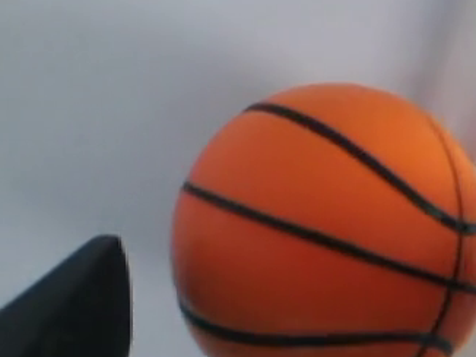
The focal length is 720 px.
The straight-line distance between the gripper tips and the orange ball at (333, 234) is 0.015 metres.
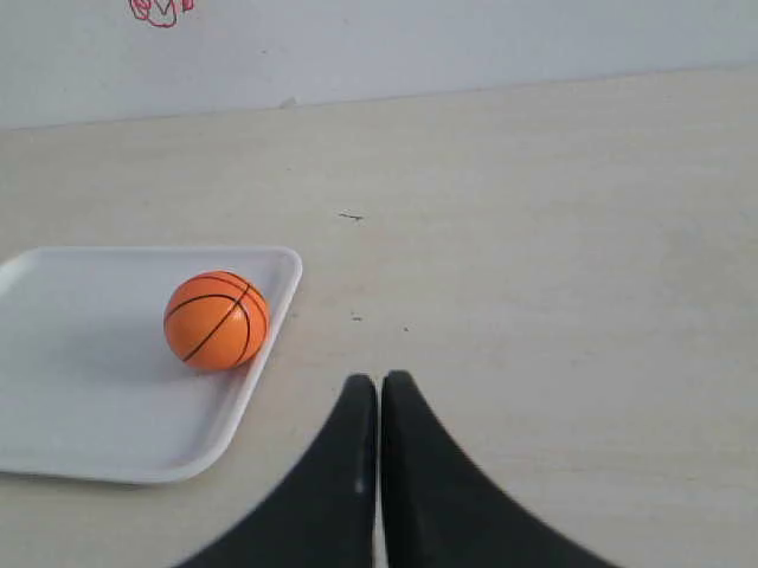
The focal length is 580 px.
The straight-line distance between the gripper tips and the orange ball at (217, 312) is 0.223 metres.
